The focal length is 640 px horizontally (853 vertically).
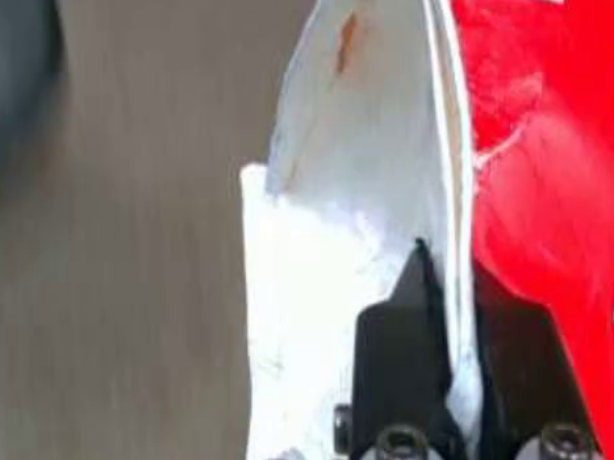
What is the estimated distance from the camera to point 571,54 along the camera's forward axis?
6.20 inches

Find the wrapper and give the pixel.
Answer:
(556, 124)

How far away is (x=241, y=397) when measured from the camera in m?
0.488

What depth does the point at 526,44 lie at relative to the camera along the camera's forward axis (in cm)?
15.6

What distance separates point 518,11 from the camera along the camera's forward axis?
0.517 ft
